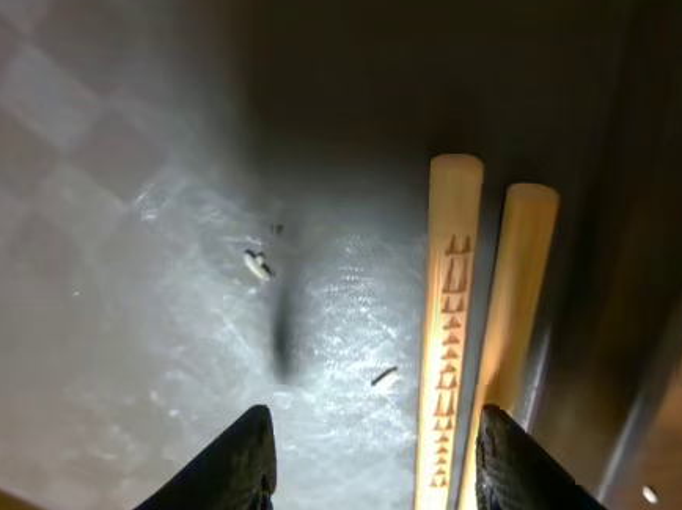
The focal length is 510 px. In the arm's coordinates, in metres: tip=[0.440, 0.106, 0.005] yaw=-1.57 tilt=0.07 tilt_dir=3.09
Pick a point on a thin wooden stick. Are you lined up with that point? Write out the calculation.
Thin wooden stick: pixel (456, 170)
Spot straight below the gripper: (369, 402)
Offset right in the image ≈ 0.013 m
Offset up in the image ≈ 0.051 m
Image right, in the arm's axes = (cos(yaw), sin(yaw)) = (cos(-1.57), sin(-1.57)) = (0.001, -1.000)
Image up, in the arm's axes = (-sin(yaw), cos(yaw)) = (1.000, 0.001)
Move = offset right × image right + offset up × image up = 0.013 × (0.001, -1.000) + 0.051 × (1.000, 0.001) = (0.051, -0.013) m
Goal = tip + move = (0.440, 0.106) + (0.051, -0.013) = (0.491, 0.093) m
Distance to move = √(0.051² + (-0.013)²) = 0.053 m
Lined up (within 0.02 m)? 0.053 ≥ 0.02, so no
